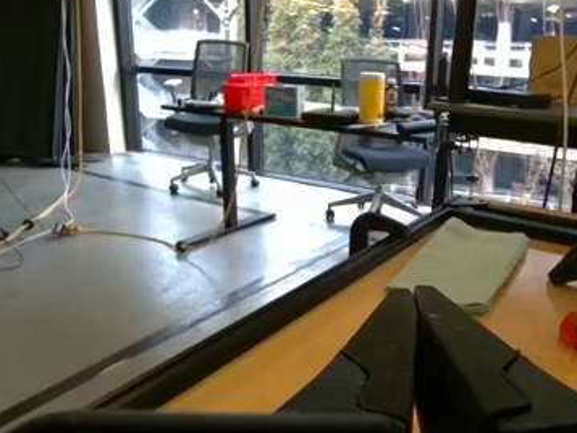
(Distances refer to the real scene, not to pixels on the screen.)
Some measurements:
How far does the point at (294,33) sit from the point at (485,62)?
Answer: 1.26 m.
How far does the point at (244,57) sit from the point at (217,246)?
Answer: 1.53 m.
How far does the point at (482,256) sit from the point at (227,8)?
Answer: 3.43 m.
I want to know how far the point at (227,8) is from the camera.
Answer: 3.64 m.
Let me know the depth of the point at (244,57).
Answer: 3.52 m.
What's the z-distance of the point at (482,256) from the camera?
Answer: 0.60 m.
